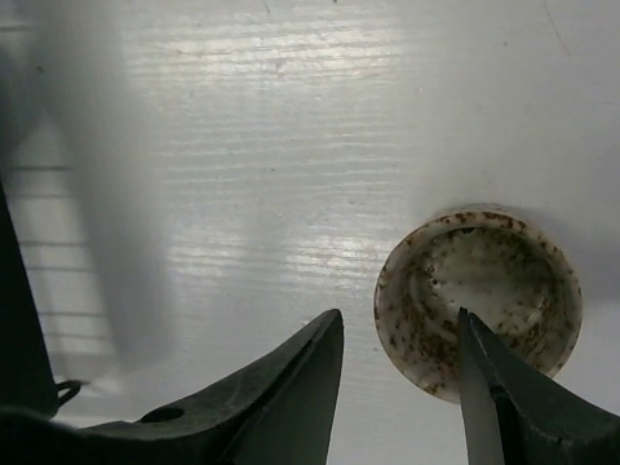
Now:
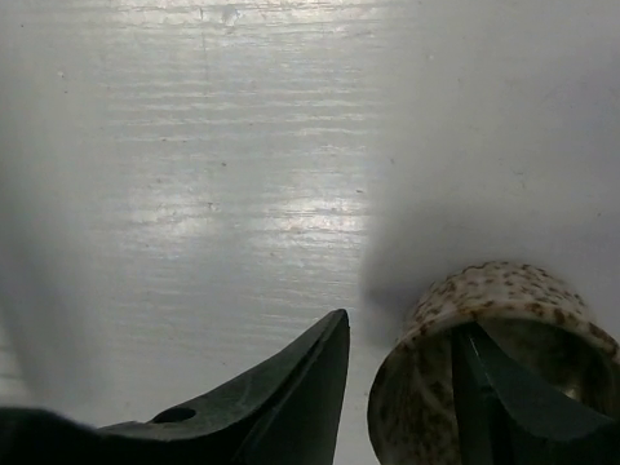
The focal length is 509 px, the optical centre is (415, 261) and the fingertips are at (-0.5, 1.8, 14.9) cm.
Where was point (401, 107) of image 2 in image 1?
[400, 127]
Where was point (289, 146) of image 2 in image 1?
[320, 157]
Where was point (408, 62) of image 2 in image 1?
[404, 95]
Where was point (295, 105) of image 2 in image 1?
[324, 126]
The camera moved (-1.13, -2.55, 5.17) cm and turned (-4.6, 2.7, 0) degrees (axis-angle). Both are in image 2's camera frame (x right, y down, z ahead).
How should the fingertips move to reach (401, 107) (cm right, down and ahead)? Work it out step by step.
Match in image 1: (400, 127)
Lens distortion: small
With the camera's turn undone = (400, 127) rotated by (4.6, -2.7, 0) degrees = (375, 82)
Disparity in x = 375 − 401 = -26 px
Pixels from centre = 375 − 415 = -40 px
Depth = (focal length × move right − pixels from centre × move ahead) / disparity = (509 × (-1.13) − (-40) × 5.17) / (-26) = (-575.17 − (-206.8)) / (-26) = -368.37 / (-26) = 14.2 cm
Right of the camera = (x − centre x) × depth / focal length = (401 − 415) × 14.2 / 509 = -0.4 cm
Down from the camera = (y − centre y) × depth / focal length = (107 − 261) × 14.2 / 509 = -4.3 cm
From the fingertips = (right, down, depth) − fingertips = (-0.4, -4.3, 14.2) − (-0.5, 1.8, 14.9) = (0.1, -6.1, -0.7) cm
Between the fingers? no
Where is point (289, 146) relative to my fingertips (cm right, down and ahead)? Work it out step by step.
Match in image 1: (320, 157)
Lens distortion: small
With the camera's turn undone = (320, 157) rotated by (4.6, -2.7, 0) degrees = (293, 112)
Disparity in y = 112 − 146 = -34 px
Pixels from centre = 112 − 261 = -149 px
Depth = (focal length × move down − pixels from centre × move ahead) / disparity = (509 × (-2.55) − (-149) × 5.17) / (-34) = (-1297.95 − (-770.33)) / (-34) = -527.62 / (-34) = 15.5 cm
Right of the camera = (x − centre x) × depth / focal length = (289 − 415) × 15.5 / 509 = -3.8 cm
Down from the camera = (y − centre y) × depth / focal length = (146 − 261) × 15.5 / 509 = -3.5 cm
From the fingertips = (right, down, depth) − fingertips = (-3.8, -3.5, 15.5) − (-0.5, 1.8, 14.9) = (-3.3, -5.3, 0.6) cm
Between the fingers? no
